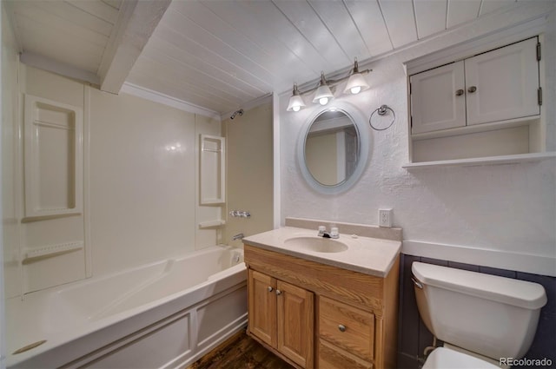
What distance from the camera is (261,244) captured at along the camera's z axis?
4.33ft

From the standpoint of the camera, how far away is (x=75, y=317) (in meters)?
1.42

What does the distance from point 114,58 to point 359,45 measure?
162cm

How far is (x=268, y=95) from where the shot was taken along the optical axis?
202cm

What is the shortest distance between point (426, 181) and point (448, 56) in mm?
714

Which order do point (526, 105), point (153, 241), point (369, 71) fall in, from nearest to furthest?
point (526, 105), point (369, 71), point (153, 241)

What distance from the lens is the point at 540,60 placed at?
2.95 ft

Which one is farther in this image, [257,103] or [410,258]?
[257,103]

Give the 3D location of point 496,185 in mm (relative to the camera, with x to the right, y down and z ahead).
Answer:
(1199, 5, 1052)

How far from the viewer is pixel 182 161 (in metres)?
2.19

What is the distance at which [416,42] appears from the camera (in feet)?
4.12

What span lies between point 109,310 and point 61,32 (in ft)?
6.56

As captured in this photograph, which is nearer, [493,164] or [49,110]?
[493,164]

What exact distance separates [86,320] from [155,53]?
2.04m

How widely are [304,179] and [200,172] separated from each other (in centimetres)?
131

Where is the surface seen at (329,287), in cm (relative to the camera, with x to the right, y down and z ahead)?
(28, 56, 104)

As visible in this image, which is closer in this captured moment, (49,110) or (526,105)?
(526,105)

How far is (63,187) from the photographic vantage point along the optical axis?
1489 millimetres

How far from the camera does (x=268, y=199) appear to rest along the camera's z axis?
2.03 m

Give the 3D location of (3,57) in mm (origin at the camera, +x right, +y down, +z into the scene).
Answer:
(-1322, -612, 924)

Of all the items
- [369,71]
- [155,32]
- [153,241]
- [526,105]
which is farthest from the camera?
[153,241]

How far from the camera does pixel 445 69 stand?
1.10 metres

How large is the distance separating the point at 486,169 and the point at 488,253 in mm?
464
